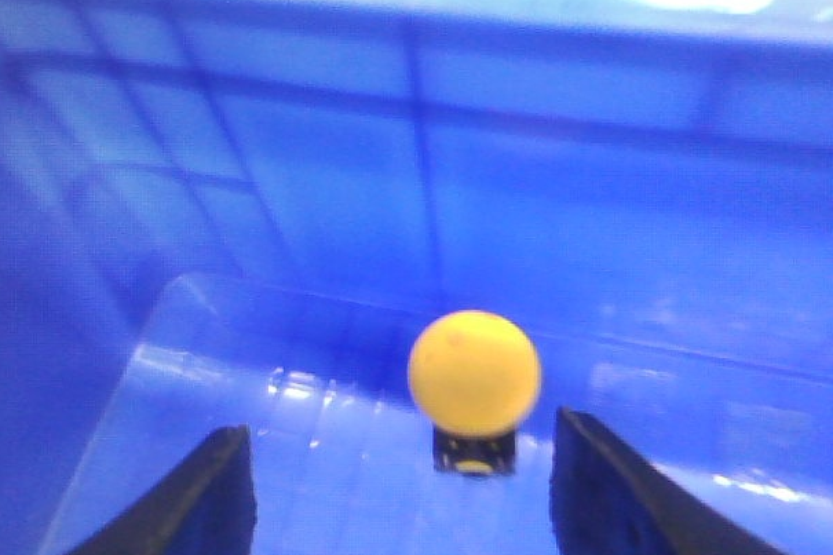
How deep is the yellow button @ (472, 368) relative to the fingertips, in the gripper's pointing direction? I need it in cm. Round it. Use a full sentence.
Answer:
The approach depth from the fingertips to the yellow button @ (472, 368) is about 8 centimeters.
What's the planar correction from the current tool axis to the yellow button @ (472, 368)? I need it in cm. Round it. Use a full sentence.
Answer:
The alignment correction needed for the yellow button @ (472, 368) in the gripper frame is 2 centimeters to the right and 2 centimeters down.
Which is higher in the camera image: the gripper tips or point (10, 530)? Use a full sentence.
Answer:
In the camera image, the gripper tips appear higher than point (10, 530).
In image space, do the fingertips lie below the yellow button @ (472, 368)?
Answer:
Yes.
